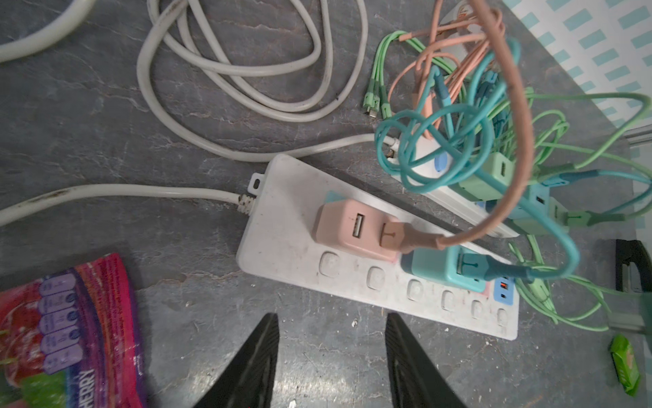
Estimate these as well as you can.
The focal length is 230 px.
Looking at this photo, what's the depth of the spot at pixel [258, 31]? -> 0.192 m
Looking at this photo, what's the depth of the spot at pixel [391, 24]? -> 0.260 m
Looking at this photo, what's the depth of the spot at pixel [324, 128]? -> 0.208 m
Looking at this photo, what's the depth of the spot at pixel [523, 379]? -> 0.288 m
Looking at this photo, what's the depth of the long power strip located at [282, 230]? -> 0.152 m
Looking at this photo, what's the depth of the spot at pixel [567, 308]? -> 0.357 m
